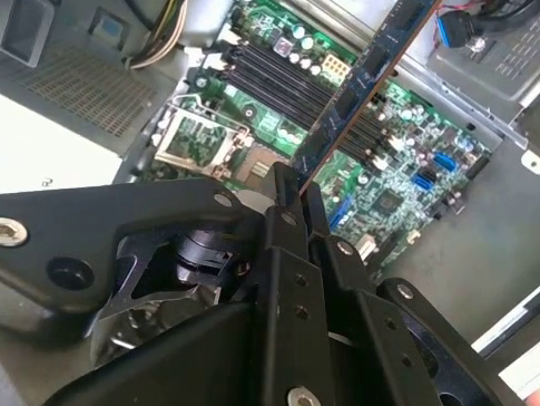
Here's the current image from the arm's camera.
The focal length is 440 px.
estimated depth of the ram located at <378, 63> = 13.9 centimetres
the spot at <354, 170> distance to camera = 37.9 centimetres
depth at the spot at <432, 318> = 10.8 centimetres
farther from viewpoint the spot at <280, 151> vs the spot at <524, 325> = The spot at <280, 151>
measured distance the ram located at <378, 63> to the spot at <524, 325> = 20.3 centimetres
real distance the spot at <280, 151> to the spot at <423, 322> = 27.7 centimetres
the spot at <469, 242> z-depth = 35.2 centimetres
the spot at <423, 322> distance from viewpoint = 10.4 centimetres
